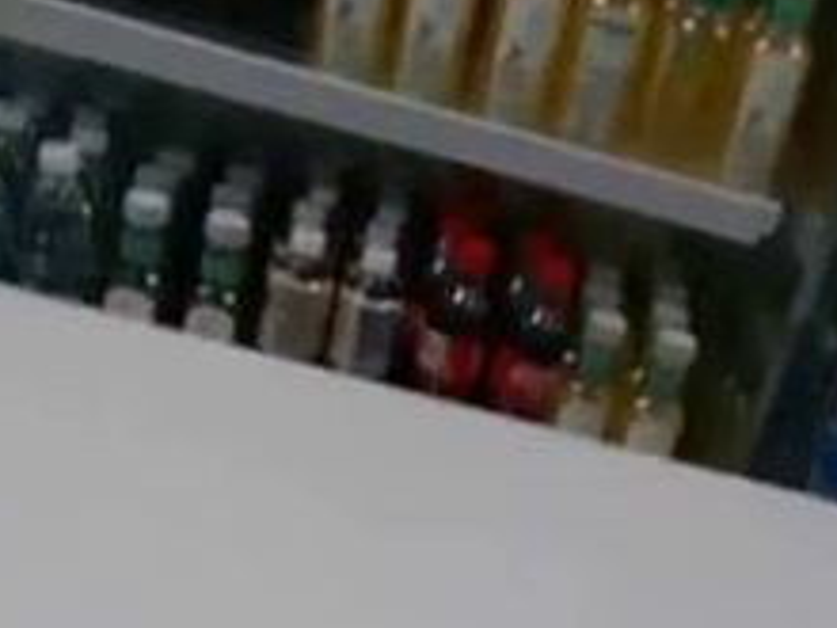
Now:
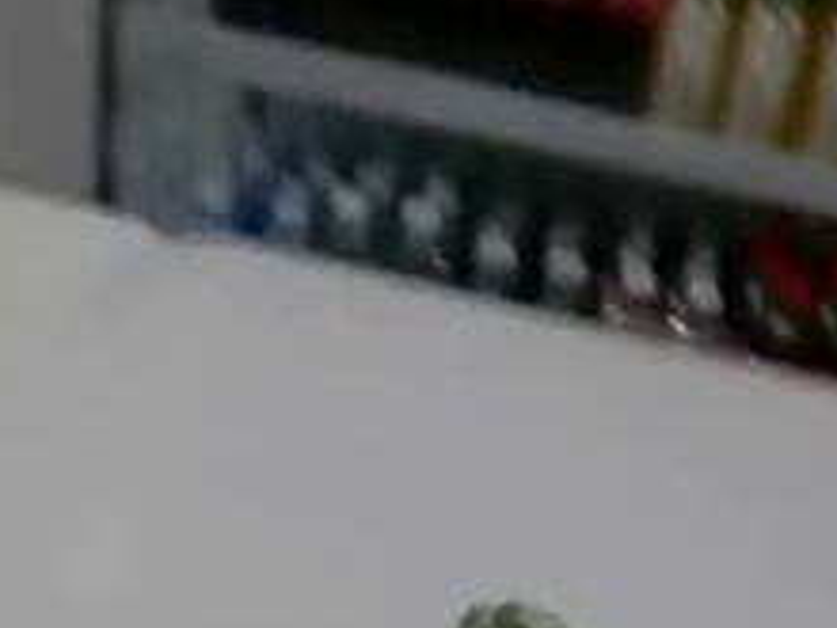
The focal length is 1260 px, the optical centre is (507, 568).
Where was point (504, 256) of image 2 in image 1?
[158, 210]
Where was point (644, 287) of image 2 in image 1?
[317, 251]
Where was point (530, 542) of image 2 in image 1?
out of view
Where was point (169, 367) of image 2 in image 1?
out of view
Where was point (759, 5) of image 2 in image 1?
out of view
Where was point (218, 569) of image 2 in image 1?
out of view
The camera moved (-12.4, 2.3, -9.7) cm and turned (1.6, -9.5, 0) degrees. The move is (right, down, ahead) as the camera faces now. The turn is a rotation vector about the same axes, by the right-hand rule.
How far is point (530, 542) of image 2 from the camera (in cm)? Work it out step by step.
Same point in image 1: out of view, so can't triangulate
Depth: about 40.3 cm
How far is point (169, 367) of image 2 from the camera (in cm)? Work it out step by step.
Same point in image 1: out of view, so can't triangulate
Depth: about 45.1 cm
